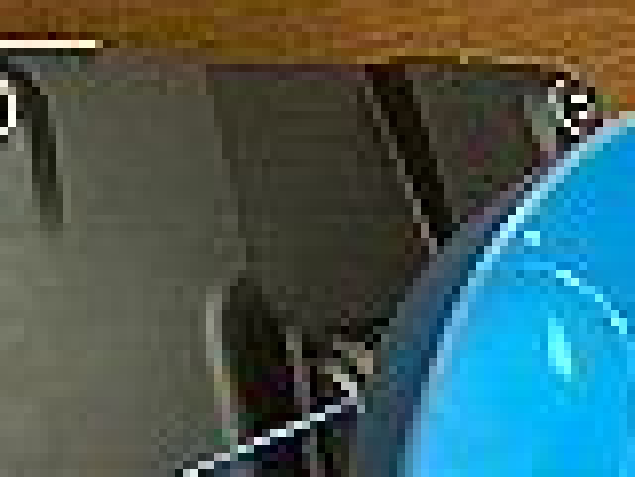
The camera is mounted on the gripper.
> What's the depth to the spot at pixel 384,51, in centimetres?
78.1 centimetres
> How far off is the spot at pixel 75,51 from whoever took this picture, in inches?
20.1 inches
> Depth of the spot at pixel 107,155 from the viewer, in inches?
19.3 inches
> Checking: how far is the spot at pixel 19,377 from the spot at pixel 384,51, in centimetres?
52.4 centimetres
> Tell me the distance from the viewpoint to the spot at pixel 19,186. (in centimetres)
45.7 centimetres
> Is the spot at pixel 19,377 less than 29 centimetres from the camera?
nope
